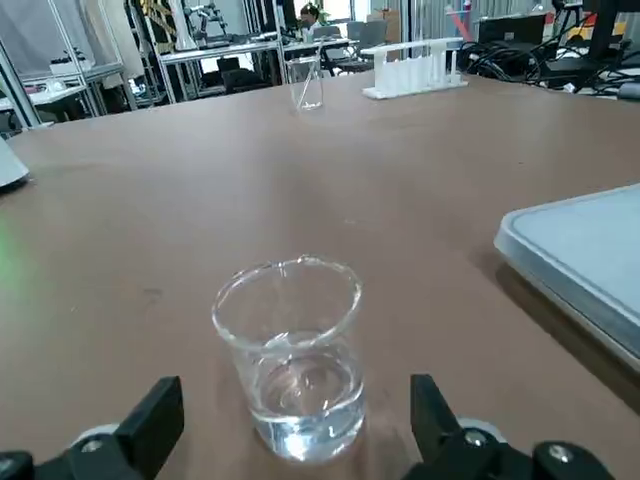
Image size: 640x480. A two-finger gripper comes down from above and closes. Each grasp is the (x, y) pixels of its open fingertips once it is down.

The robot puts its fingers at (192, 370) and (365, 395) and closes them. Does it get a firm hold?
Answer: Yes

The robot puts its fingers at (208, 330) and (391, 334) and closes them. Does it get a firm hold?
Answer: Yes

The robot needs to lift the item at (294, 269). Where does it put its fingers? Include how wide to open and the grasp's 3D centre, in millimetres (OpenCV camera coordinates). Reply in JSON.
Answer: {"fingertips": [[208, 348], [370, 300]], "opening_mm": 81, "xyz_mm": [-14, 39, 187]}

